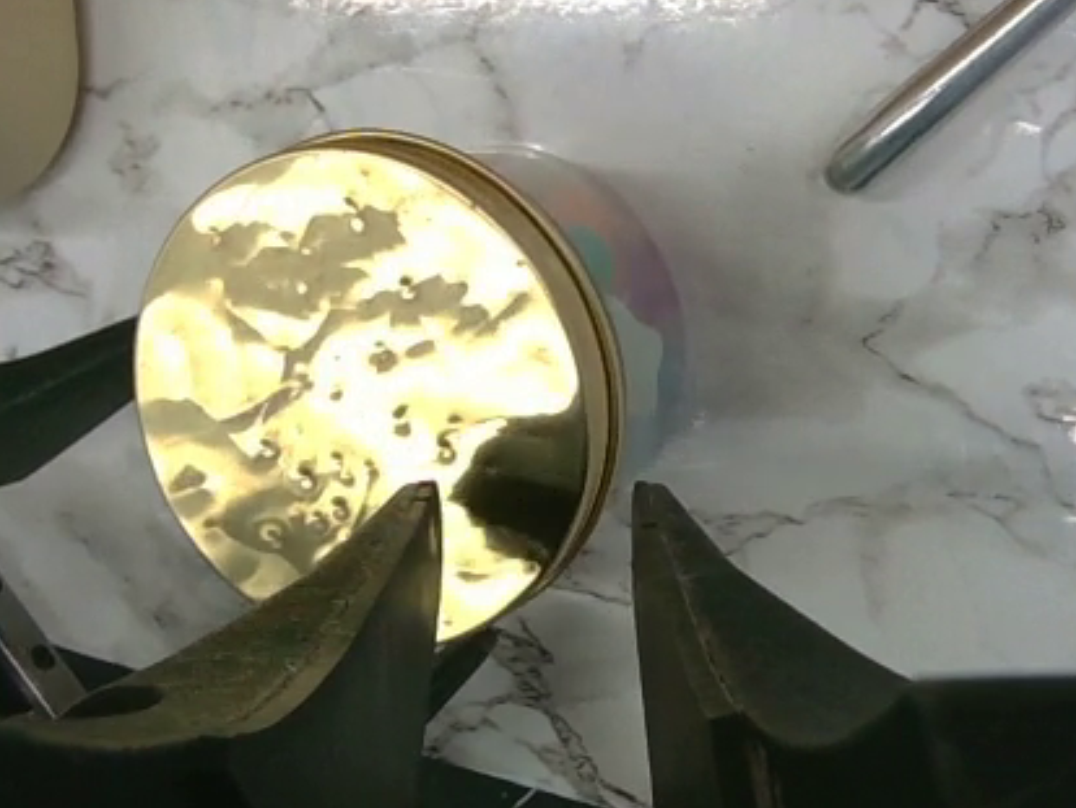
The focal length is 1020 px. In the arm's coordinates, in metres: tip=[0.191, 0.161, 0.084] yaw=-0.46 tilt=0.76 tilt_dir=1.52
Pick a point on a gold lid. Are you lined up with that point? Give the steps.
Gold lid: at (365, 326)
Spot straight below the gripper: (545, 503)
Gap right in the image: about -0.029 m
Gap up in the image: about 0.026 m
Image right, in the arm's axes = (cos(yaw), sin(yaw)) = (cos(-0.46), sin(-0.46)) = (0.896, -0.444)
Image up, in the arm's axes = (-sin(yaw), cos(yaw)) = (0.444, 0.896)
Move = gap right * image right + gap up * image up = -0.029 * (0.896, -0.444) + 0.026 * (0.444, 0.896) = (-0.014, 0.036) m
Target = tip + move = (0.191, 0.161) + (-0.014, 0.036) = (0.177, 0.197) m
Distance to move = sqrt((-0.014)^2 + 0.036^2) = 0.039 m
Lined up (within 0.02 m)? 0.039 >= 0.02, so no
